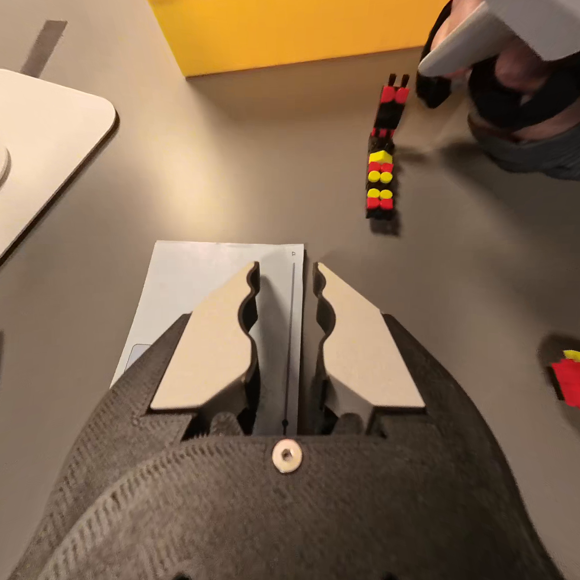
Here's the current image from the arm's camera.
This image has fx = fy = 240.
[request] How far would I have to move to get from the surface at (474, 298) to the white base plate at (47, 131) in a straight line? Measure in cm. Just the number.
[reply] 34.6
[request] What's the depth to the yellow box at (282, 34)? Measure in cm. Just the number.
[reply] 20.1
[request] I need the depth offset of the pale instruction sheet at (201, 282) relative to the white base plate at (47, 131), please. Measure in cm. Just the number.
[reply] -4.4
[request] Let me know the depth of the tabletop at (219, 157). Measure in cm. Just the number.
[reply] 19.2
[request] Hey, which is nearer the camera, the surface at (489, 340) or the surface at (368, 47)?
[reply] surface at (489, 340)
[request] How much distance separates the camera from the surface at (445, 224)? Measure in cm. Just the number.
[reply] 16.7
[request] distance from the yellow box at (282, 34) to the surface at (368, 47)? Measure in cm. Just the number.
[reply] 7.9
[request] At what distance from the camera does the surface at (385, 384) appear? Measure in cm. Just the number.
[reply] 6.9
